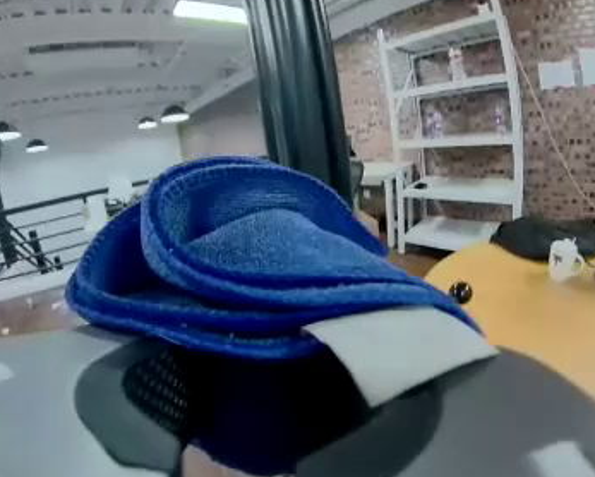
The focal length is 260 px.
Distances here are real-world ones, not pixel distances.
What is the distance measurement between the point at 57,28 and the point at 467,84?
3.78 meters

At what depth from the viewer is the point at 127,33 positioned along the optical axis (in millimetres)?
1893

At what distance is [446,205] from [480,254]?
187.9 cm

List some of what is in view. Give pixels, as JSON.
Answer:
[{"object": "pole", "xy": [278, 31]}, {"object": "folded cloth", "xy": [234, 254]}]

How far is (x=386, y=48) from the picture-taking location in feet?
5.56

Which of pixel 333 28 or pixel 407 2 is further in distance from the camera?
pixel 333 28

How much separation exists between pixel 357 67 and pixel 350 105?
0.45 metres

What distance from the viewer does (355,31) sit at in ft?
7.59

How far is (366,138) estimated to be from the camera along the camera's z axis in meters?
2.84

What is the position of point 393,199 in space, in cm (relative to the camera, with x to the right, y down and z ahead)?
(91.9, -34.1, 241.4)

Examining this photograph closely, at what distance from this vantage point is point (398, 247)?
2.45 meters

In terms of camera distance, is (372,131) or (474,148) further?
(372,131)

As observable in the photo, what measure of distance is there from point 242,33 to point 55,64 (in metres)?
2.49

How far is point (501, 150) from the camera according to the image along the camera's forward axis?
1866mm

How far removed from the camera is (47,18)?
49.46 inches

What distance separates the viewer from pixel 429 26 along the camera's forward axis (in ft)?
5.88

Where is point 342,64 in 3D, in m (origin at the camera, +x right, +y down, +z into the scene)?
(0.590, -2.043, 2.640)

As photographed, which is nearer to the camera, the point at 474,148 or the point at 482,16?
the point at 482,16
